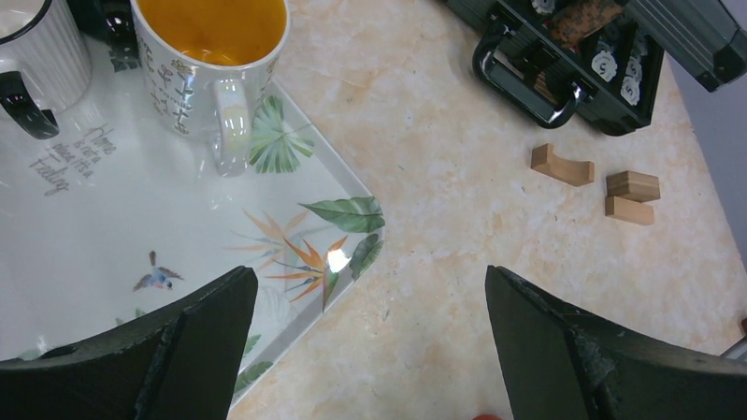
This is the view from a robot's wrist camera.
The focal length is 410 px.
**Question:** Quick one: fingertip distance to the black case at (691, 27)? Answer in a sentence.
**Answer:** Measured from the fingertips, the black case at (691, 27) is 17.4 inches away.

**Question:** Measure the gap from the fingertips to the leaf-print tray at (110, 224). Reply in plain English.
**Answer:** Straight-line range from the fingertips to the leaf-print tray: 9.5 inches.

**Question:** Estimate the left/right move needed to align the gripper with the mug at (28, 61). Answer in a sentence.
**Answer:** The left-right offset of the mug at (28, 61) with respect to the end effector is 7.7 inches to the left.

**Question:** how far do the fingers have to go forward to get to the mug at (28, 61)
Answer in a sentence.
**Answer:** Along where the gripper points, the separation between its tips and the mug at (28, 61) is 5.4 inches.

